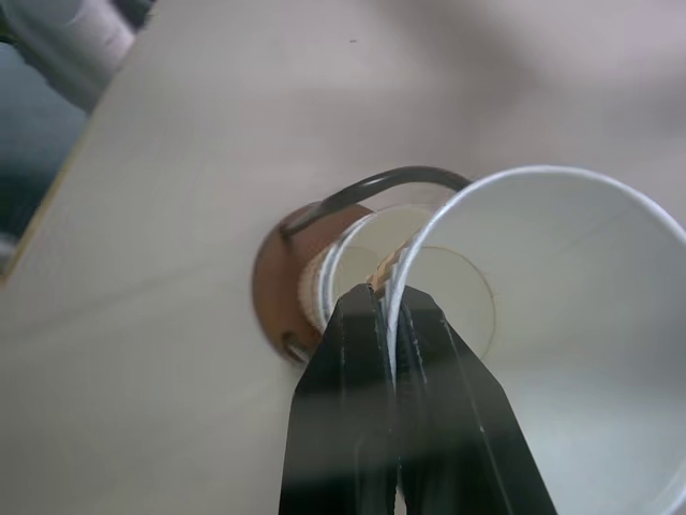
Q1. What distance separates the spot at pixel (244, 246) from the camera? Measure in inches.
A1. 10.1

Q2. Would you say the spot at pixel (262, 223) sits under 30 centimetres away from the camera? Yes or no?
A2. Yes.

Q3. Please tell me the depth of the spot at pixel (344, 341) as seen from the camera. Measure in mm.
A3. 68

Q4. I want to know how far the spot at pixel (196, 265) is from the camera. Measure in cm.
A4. 24.7

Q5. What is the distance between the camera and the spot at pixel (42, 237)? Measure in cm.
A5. 22.6

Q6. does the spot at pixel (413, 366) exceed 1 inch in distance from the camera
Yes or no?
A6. Yes.

